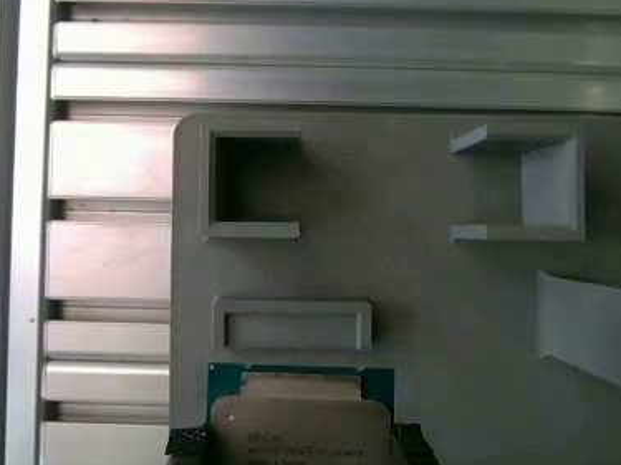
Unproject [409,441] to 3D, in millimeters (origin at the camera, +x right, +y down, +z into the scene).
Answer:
(22, 46, 151)

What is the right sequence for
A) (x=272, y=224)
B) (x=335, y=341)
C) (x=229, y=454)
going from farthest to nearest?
(x=335, y=341) > (x=272, y=224) > (x=229, y=454)

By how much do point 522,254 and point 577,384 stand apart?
5.4 centimetres

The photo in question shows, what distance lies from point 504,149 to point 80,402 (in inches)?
7.49

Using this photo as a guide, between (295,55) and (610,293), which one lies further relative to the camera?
(295,55)

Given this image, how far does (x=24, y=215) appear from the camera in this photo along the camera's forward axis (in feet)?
0.83

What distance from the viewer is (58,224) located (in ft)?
0.84

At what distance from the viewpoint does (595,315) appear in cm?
22.3

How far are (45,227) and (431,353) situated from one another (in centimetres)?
15.9

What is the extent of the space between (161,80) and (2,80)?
6.4 centimetres

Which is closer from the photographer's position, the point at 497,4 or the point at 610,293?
the point at 610,293

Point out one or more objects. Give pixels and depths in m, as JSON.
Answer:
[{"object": "grey tray", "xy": [477, 358], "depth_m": 0.260}]

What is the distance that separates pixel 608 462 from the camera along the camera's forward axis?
0.870ft

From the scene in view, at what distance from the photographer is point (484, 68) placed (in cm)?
26.5

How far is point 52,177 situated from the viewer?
0.836 feet

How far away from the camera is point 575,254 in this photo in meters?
0.26

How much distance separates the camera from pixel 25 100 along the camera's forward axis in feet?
0.83

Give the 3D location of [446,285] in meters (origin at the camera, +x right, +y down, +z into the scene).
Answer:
(0.052, 0.020, 0.259)
